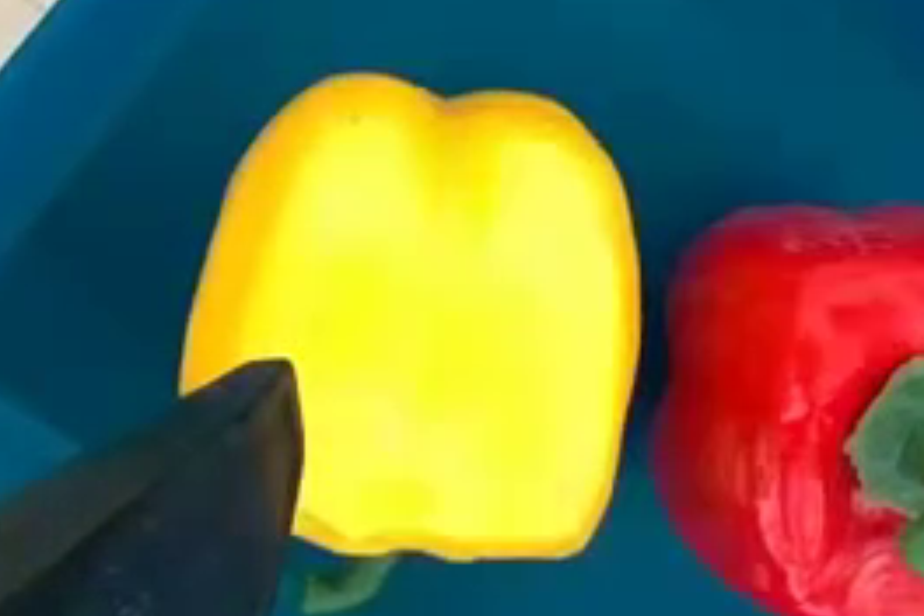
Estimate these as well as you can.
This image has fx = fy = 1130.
Across the image, toward the yellow pepper at x=421, y=253, which way does the red pepper at x=873, y=330 need to go? Left or right?
Answer:
left
Is the measured width of the yellow pepper at x=421, y=253 above 90 mm? Write 1 for yes and 0 for no.
Answer:
0
